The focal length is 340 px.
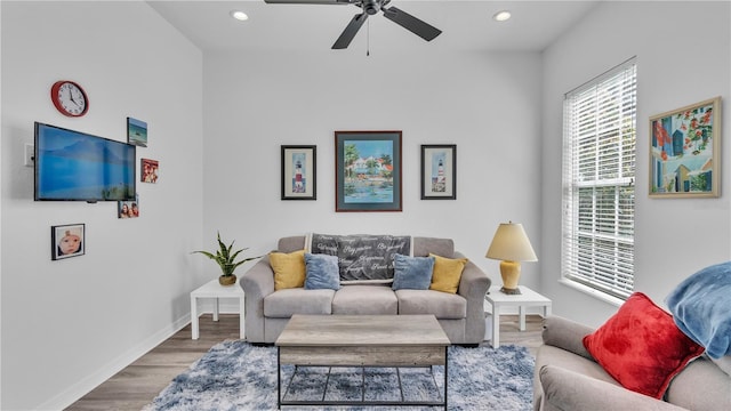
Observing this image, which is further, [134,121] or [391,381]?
[134,121]

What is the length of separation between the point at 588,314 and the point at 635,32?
230 cm

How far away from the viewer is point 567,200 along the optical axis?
11.4 feet

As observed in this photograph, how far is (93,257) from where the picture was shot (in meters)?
2.38

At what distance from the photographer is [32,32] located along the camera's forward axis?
1.96 m

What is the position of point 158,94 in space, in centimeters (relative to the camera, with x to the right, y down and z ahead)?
(-189, -102, 310)

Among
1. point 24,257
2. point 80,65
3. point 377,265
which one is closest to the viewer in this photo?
point 24,257

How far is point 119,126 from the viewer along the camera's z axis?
2635 millimetres

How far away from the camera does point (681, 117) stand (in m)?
2.10

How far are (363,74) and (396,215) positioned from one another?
162cm

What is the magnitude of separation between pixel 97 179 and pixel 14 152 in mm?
499

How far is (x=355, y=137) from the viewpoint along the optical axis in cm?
381

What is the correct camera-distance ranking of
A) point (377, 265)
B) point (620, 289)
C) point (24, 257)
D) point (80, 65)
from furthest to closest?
1. point (377, 265)
2. point (620, 289)
3. point (80, 65)
4. point (24, 257)

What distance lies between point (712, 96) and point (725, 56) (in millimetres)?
208

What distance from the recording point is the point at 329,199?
3857mm

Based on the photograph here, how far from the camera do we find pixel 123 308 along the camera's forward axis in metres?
2.67

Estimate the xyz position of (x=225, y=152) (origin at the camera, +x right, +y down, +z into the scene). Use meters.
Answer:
(-1.58, -0.60, 3.86)

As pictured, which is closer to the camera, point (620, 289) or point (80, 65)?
point (80, 65)

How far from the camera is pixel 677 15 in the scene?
2.16 metres

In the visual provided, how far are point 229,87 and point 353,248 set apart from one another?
229cm

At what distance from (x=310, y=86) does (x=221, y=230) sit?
1.91 m

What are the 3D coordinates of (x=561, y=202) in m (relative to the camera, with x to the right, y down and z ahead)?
(2.02, -0.03, 3.50)

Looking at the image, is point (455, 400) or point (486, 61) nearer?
point (455, 400)
